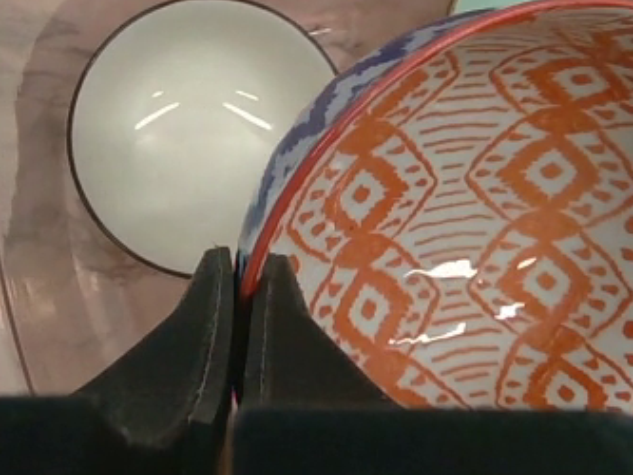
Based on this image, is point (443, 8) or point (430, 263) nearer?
point (430, 263)

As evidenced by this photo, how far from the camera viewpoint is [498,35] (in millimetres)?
151

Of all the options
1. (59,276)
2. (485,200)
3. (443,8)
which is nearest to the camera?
(485,200)

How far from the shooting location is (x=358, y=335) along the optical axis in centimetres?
18.6

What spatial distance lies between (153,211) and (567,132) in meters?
0.170

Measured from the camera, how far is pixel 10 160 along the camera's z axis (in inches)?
12.96

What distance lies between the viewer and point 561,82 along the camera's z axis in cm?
16.7

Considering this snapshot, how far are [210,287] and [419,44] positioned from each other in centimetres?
5.3

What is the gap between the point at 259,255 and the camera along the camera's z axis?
12.1cm

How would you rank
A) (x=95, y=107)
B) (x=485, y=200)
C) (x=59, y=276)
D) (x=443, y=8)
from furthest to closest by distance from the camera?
(x=443, y=8) > (x=59, y=276) > (x=95, y=107) > (x=485, y=200)

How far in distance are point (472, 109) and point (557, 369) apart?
0.224 ft

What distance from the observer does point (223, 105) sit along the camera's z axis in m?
0.313

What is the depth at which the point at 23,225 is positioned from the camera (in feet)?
1.082

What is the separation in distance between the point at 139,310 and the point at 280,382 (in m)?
0.270

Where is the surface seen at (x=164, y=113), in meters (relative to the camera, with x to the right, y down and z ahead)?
(-0.063, -0.052, 0.303)

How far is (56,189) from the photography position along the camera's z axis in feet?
1.098

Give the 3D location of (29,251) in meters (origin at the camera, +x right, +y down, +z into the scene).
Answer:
(-0.129, 0.006, 0.330)

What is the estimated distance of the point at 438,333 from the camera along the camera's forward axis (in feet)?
0.635

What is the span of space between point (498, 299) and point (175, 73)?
0.563 feet

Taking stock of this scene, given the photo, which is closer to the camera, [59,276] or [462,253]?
[462,253]

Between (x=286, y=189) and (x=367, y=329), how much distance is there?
7.5 centimetres

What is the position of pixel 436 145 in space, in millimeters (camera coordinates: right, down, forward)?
(28, -22, 178)

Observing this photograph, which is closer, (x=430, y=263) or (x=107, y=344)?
(x=430, y=263)
